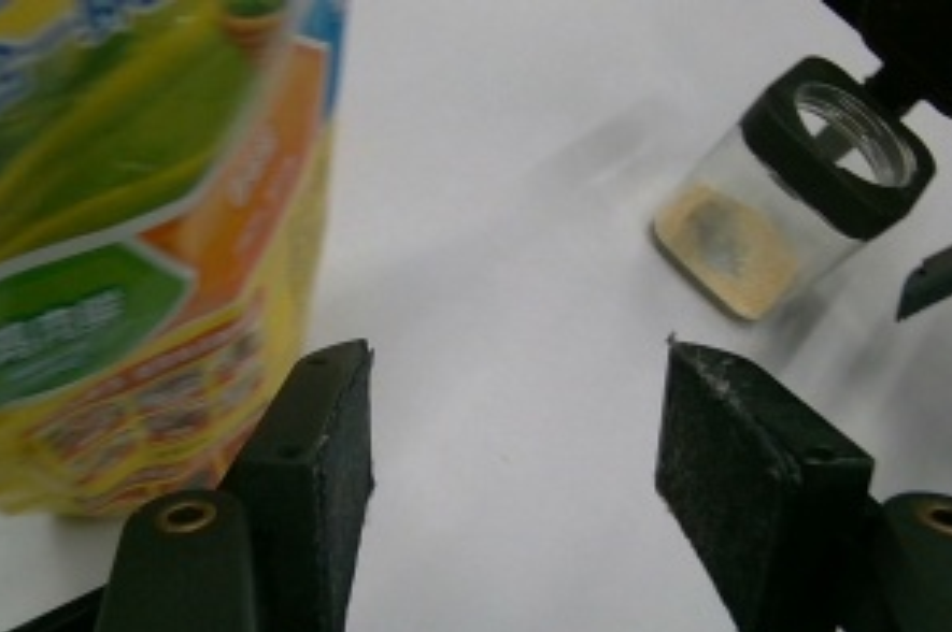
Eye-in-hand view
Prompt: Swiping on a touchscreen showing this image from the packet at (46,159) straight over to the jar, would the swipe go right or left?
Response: Right

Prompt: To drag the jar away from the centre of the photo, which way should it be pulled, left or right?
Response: Right

